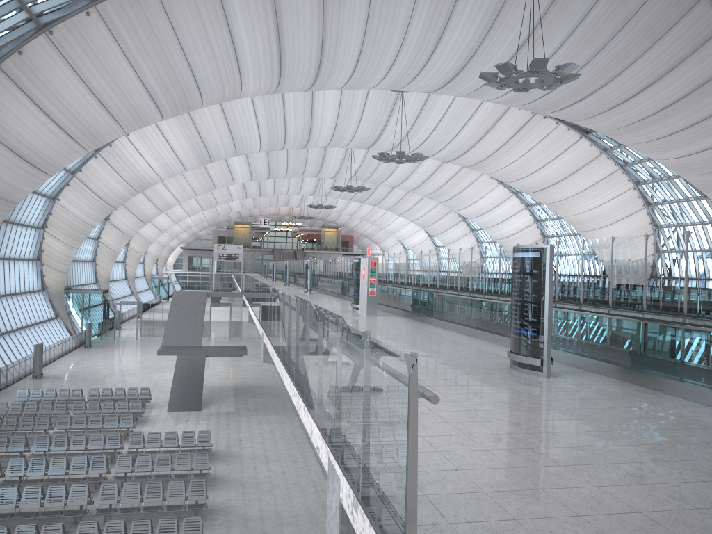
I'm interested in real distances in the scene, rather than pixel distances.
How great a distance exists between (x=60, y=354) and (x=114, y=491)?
29272 millimetres

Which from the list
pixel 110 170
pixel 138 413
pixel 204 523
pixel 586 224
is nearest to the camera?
pixel 204 523

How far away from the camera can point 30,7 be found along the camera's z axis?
2199 centimetres

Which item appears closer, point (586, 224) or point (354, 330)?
point (354, 330)

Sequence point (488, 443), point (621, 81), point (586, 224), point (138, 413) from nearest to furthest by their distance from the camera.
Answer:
point (488, 443)
point (138, 413)
point (621, 81)
point (586, 224)

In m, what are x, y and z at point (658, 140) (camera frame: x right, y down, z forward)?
(18.09, -7.54, 36.83)

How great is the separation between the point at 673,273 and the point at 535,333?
2.93 metres

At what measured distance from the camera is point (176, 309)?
2998 cm

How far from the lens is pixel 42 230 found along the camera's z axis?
142 feet

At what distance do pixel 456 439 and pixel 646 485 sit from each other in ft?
5.15

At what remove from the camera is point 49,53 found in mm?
24280

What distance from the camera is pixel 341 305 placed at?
2435 centimetres

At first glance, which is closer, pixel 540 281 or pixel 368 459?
pixel 368 459

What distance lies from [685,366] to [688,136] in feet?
107

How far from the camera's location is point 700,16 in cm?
2823

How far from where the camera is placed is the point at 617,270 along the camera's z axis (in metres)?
11.5

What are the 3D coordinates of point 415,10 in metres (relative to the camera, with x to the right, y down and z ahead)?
(2.66, -11.47, 27.54)

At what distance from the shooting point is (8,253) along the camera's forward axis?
38085mm

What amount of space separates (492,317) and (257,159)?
53167 mm

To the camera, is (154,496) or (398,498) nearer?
(398,498)

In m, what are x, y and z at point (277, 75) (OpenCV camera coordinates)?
(-3.95, -9.59, 30.87)

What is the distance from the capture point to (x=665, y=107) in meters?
33.6

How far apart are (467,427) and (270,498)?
12.8 m
